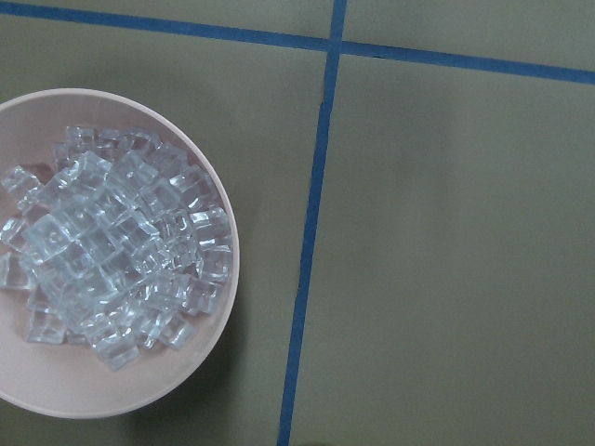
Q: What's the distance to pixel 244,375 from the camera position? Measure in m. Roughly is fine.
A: 0.36 meters
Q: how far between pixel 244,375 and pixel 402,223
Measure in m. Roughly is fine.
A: 0.18 meters
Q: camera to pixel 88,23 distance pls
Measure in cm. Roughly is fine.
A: 35 centimeters
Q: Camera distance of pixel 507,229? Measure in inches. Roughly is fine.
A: 14 inches
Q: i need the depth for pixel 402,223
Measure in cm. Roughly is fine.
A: 35 centimeters
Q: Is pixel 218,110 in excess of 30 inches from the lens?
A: No
